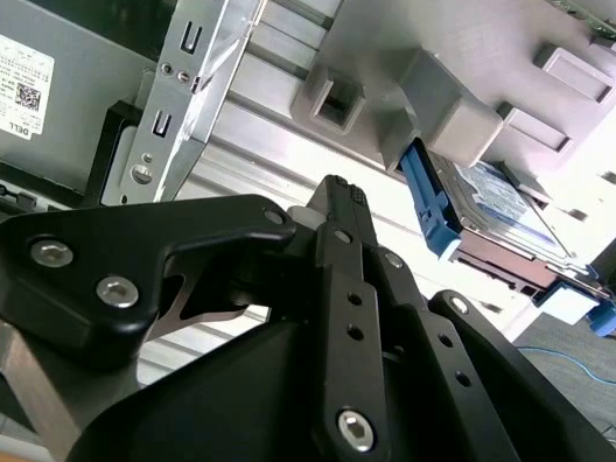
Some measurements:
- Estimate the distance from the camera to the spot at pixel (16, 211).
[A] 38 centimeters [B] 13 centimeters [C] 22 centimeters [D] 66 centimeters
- [C]
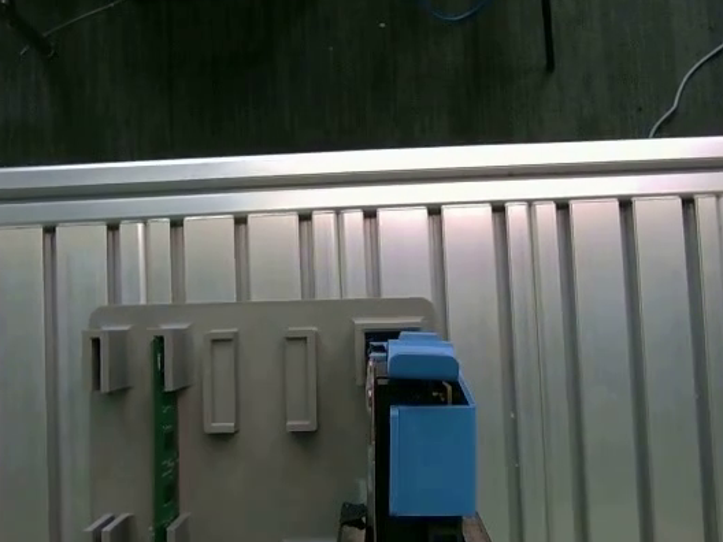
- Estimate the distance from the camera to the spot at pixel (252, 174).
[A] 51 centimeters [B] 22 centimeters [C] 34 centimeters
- [C]
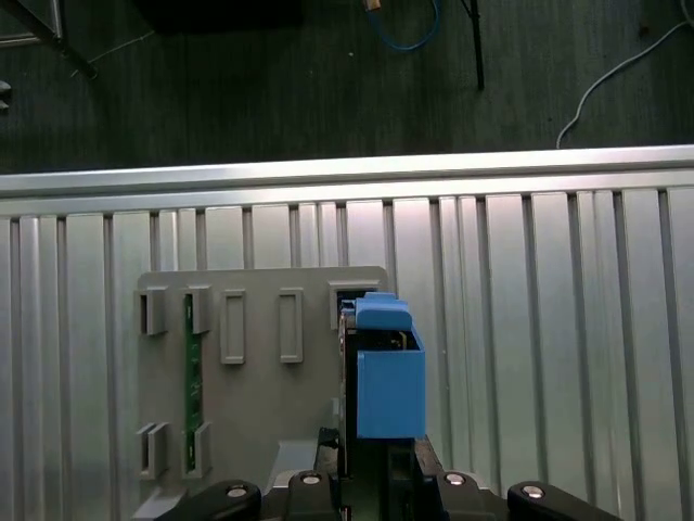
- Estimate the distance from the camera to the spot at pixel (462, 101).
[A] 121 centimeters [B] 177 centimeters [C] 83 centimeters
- [A]
